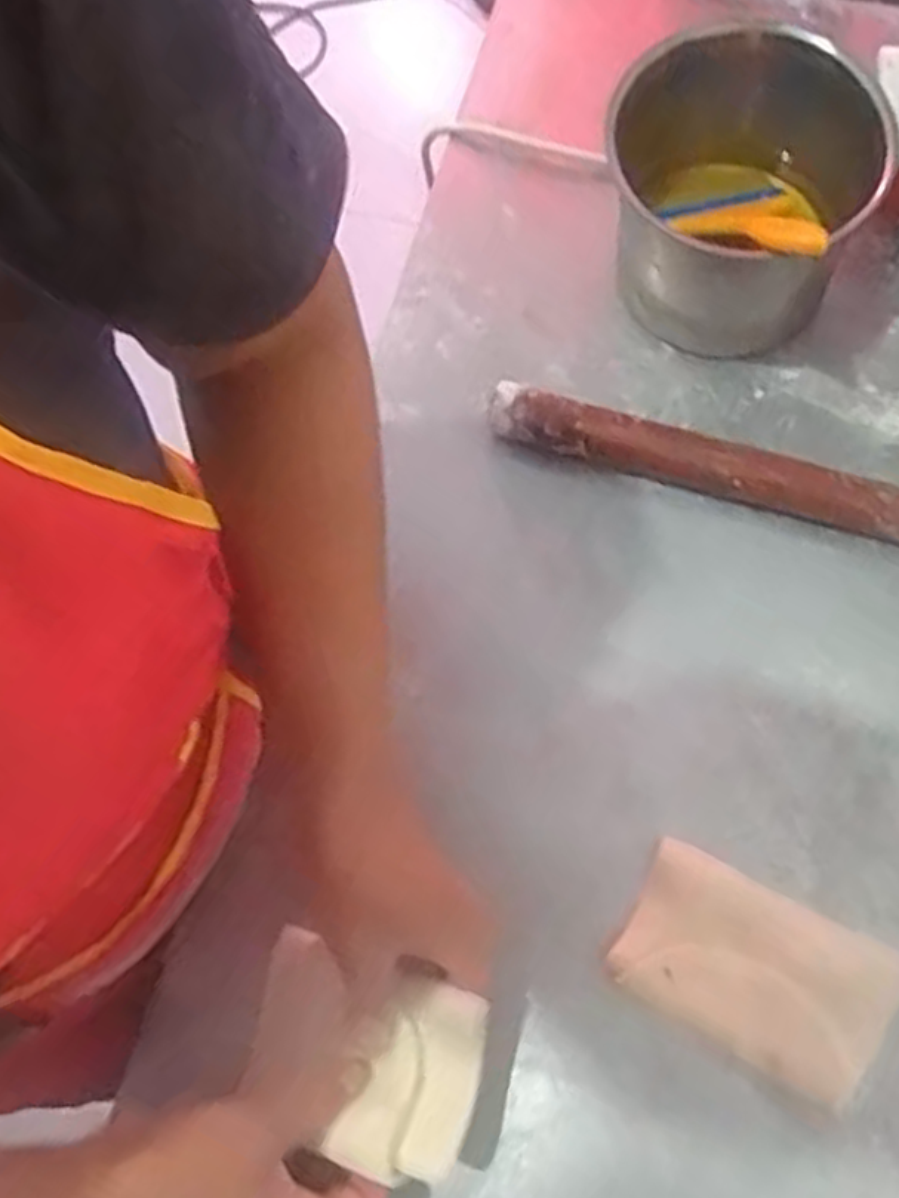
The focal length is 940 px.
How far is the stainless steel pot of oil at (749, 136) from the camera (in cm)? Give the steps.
Edge pixels: (751, 24), (751, 360)
Real size ~ 19.7 cm
Apparent size = 360 - 24 = 336 px
Distance from the camera = focal length * real size / apparent size = 940 * 19.7 / 336 = 55.1 cm
